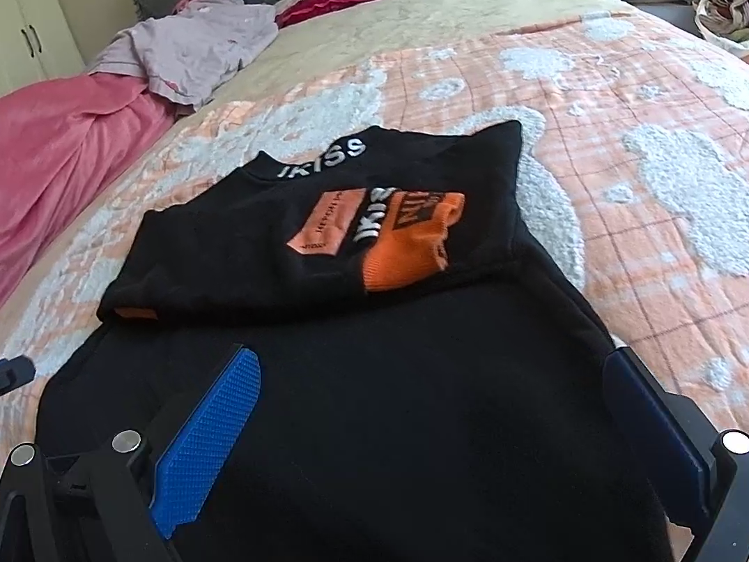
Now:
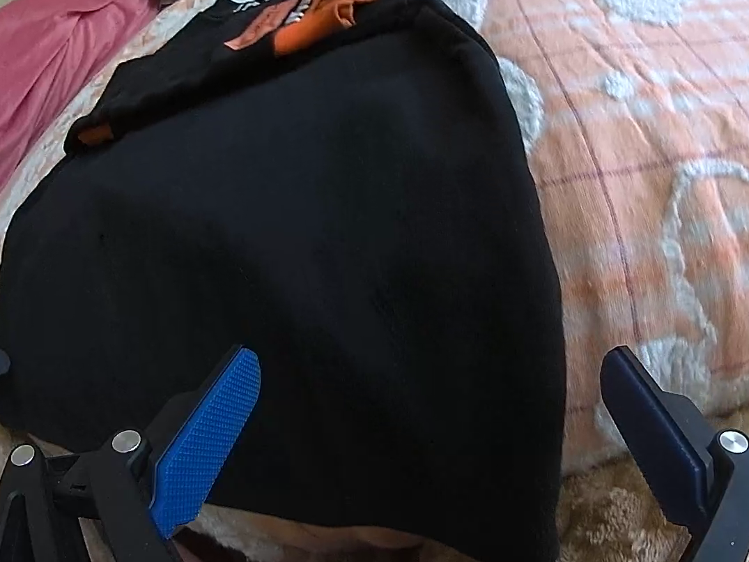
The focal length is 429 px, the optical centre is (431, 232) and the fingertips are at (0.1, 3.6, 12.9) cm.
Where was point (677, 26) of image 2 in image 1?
out of view
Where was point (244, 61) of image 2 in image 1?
[329, 294]
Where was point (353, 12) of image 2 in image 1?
[445, 246]
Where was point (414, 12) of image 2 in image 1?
[520, 267]
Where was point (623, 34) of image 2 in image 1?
[716, 297]
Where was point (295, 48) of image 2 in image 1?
[386, 287]
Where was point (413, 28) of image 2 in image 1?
[519, 287]
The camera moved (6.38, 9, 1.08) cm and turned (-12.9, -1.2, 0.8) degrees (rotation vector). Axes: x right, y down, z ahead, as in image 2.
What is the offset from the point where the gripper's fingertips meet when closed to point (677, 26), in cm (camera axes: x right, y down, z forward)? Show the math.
In image 1: out of view, so can't triangulate
Estimated depth ≈ 18.5 cm
Right of the camera ≈ 13.4 cm
Down from the camera ≈ -11.2 cm
Offset = (right, down, depth) - fingertips = (13.4, -11.2, 18.5) - (0.1, 3.6, 12.9) = (13.3, -14.8, 5.6) cm
Between the fingers? no
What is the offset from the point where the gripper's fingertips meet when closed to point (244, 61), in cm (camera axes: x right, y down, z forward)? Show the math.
In image 1: (329, 294)
Lens distortion: too large to triangulate
Estimated depth ≈ 23.9 cm
Right of the camera ≈ -11.9 cm
Down from the camera ≈ -10.9 cm
Offset = (right, down, depth) - fingertips = (-11.9, -10.9, 23.9) - (0.1, 3.6, 12.9) = (-12.0, -14.5, 11.0) cm
Between the fingers? no
